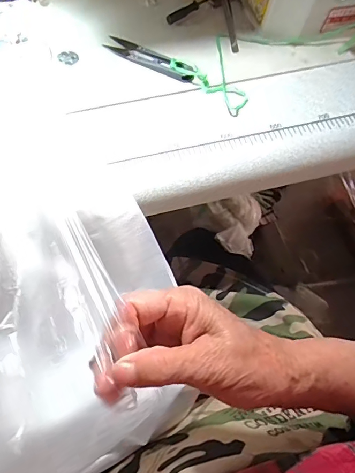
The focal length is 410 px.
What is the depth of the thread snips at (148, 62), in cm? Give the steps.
Opposite edges: (104, 44), (193, 80)
Actual span ≈ 9.7 cm
Span in pixels = √((193 - 104)² + (80 - 44)²) = 96 px
Depth = focal length · actual span / span in pixels = 410 · 9.7 / 96 = 41.4 cm
